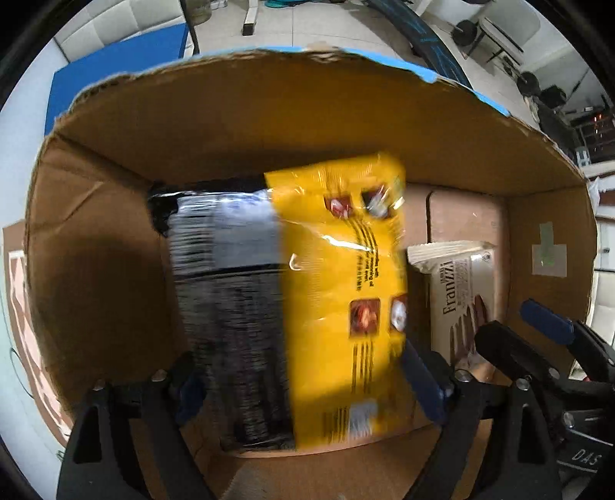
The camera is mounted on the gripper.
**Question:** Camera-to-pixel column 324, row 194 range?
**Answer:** about 78 millimeters

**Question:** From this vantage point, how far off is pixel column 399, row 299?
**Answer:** about 87 millimeters

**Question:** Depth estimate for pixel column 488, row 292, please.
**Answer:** about 117 millimeters

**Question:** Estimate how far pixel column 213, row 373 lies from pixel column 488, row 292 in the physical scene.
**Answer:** about 156 millimeters

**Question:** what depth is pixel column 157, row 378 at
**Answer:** about 65 millimeters

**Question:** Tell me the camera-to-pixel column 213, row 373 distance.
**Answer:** about 77 millimeters

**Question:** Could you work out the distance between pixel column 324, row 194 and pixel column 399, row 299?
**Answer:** about 49 millimeters

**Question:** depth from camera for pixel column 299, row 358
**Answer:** about 81 millimeters

